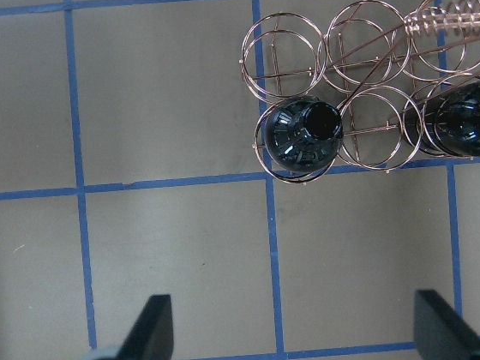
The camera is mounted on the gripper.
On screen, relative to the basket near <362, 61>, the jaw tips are lower.
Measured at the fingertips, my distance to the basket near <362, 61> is 416 millimetres.
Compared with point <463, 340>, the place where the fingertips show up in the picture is higher.
